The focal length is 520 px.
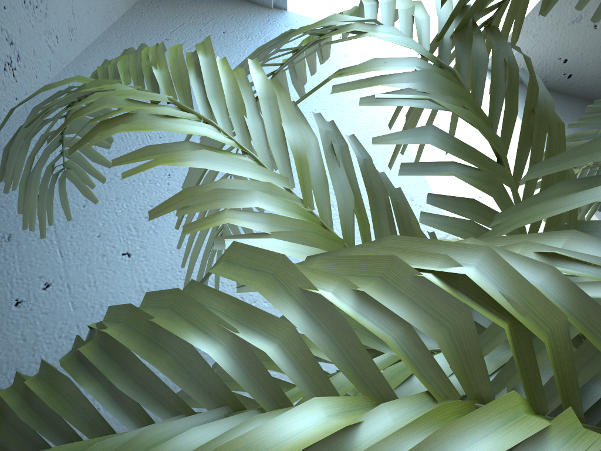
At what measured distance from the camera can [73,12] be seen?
1255 mm

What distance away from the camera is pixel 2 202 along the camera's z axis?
981 mm

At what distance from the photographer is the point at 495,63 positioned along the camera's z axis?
1.20 ft

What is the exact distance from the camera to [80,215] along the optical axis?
0.99m

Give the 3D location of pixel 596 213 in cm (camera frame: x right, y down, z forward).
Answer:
(74, -3, 131)

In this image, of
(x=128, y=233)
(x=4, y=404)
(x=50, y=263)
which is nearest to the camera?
(x=4, y=404)

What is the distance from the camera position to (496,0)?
1.77 meters

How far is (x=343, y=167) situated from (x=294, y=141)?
0.13 ft

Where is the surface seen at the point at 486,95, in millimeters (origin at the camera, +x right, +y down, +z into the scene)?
(569, -398, 1594)

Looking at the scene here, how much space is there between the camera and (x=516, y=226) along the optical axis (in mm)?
222

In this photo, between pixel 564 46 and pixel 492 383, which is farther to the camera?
pixel 564 46

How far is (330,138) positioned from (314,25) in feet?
0.29

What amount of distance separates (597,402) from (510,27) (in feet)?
1.08

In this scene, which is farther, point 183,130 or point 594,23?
point 594,23

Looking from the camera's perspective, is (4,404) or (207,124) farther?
(207,124)

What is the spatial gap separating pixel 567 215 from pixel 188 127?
28cm

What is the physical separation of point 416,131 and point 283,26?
4.75 ft

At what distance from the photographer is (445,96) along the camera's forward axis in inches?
13.1

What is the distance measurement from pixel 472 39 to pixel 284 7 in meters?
1.47

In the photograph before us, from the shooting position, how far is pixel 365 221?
0.35m

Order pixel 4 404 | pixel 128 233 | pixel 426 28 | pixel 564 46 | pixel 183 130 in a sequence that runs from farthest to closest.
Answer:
pixel 564 46, pixel 128 233, pixel 426 28, pixel 183 130, pixel 4 404

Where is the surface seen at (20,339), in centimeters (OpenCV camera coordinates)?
(-44, 18, 81)

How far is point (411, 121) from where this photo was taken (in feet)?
1.47
